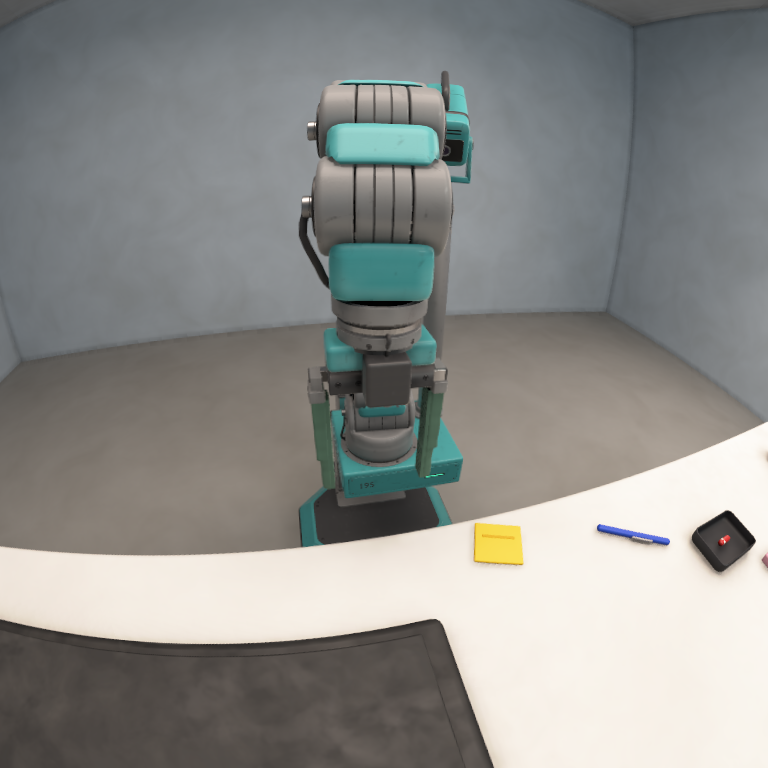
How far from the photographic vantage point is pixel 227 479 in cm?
144.6

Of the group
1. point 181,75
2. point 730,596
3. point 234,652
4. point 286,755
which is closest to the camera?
point 286,755

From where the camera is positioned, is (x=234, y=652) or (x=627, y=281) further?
(x=627, y=281)

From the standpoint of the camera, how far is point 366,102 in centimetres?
21.5

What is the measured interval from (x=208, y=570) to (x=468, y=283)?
2881 millimetres

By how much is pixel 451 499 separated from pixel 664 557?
1065 millimetres

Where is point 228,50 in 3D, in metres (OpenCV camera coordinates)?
(-0.992, -2.128, 1.715)

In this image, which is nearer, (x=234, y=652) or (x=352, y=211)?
(x=352, y=211)

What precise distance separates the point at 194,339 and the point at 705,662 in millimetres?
2998

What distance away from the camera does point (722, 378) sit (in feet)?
6.877

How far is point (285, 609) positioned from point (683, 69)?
150.14 inches

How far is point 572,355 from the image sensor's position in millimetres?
2467

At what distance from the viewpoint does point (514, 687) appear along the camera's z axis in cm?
25.4

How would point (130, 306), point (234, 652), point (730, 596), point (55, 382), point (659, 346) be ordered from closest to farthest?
1. point (234, 652)
2. point (730, 596)
3. point (55, 382)
4. point (130, 306)
5. point (659, 346)

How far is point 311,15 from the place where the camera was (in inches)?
66.83

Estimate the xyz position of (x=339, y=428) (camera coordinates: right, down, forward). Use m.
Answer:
(-0.111, 0.111, 0.969)

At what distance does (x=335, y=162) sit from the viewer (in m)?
0.212

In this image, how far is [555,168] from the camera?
2.555 m

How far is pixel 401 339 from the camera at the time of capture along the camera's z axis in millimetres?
265

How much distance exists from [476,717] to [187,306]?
113.27 inches

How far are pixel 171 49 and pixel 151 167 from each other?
0.846 m

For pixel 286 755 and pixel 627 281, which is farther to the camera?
pixel 627 281

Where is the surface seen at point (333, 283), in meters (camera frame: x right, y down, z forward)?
(-0.032, -0.063, 0.240)
